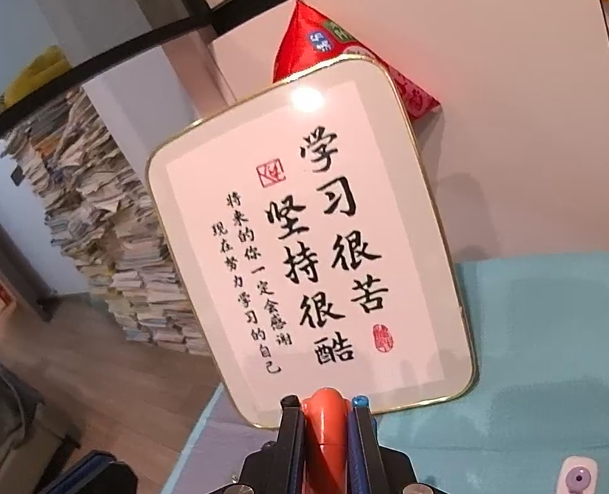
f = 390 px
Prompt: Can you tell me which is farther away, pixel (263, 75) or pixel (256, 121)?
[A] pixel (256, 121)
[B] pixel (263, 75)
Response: B

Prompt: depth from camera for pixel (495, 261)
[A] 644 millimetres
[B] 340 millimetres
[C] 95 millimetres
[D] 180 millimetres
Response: B

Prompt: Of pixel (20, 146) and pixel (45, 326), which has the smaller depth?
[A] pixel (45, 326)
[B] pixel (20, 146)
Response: B

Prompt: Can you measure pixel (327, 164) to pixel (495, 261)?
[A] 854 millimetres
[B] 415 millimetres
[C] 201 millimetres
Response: C

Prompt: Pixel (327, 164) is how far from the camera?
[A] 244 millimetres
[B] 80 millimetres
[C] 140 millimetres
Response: A

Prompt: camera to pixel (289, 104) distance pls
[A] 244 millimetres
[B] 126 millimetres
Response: A

